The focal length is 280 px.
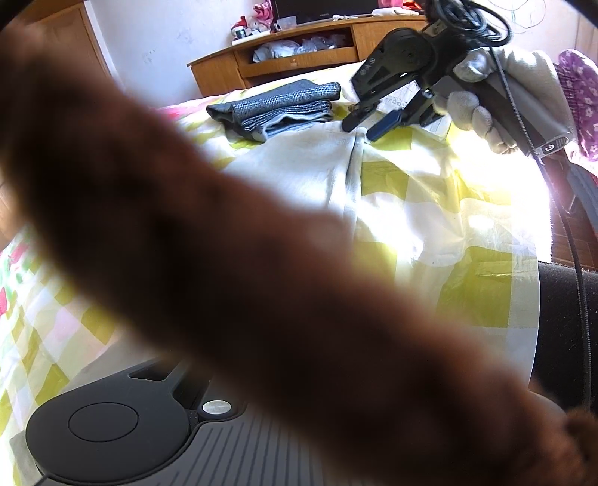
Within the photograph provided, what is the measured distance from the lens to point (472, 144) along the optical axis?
0.265m

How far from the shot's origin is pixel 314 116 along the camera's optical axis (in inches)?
15.27

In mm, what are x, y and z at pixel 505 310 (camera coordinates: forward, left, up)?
(124, -115, -29)

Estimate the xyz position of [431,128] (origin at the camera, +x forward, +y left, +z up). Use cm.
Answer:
(26.4, -14.6, 14.5)

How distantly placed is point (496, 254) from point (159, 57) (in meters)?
2.705

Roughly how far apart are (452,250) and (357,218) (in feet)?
0.256

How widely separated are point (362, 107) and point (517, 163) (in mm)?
185

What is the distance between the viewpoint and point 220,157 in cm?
35.9

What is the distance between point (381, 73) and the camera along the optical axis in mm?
195

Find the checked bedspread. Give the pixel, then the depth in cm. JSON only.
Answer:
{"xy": [430, 194], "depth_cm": 22.3}

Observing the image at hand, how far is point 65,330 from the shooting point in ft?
0.705

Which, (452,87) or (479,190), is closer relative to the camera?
(452,87)

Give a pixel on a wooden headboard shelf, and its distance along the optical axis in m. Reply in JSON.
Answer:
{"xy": [299, 56], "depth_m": 0.986}

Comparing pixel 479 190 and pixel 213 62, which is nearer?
pixel 479 190

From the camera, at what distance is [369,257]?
19.5cm

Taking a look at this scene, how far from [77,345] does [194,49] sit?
2.255 meters

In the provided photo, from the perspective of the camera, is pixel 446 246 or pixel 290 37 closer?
pixel 446 246

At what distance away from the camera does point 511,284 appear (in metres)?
0.133

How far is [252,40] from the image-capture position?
1033mm
